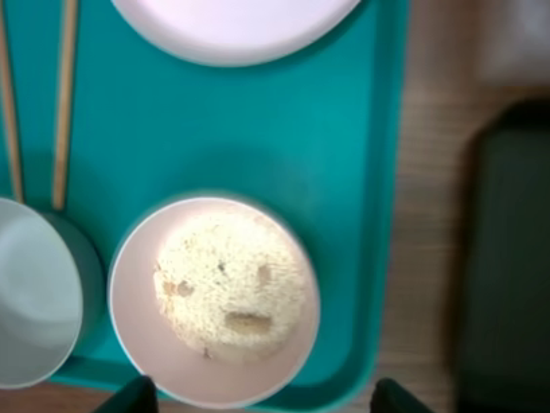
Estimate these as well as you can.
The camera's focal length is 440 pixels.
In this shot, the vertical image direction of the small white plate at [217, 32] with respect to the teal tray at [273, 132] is up.
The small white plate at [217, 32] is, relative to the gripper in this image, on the left.
